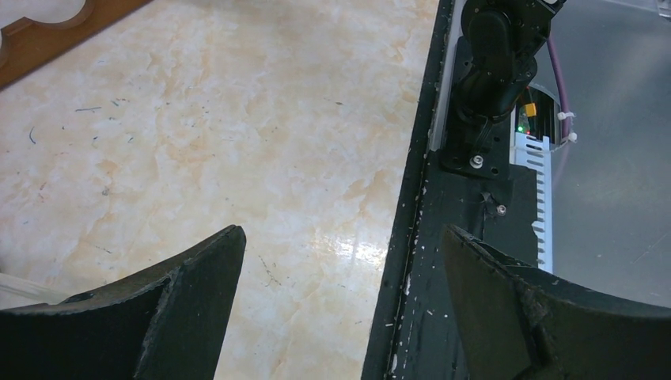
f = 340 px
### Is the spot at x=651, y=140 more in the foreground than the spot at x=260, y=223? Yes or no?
No

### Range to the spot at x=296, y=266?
About 0.298m from the camera.

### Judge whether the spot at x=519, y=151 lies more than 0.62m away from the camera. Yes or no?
No

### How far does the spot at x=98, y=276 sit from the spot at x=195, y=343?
Around 0.239m, point to point.

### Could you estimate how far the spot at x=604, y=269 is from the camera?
That's 0.317m.

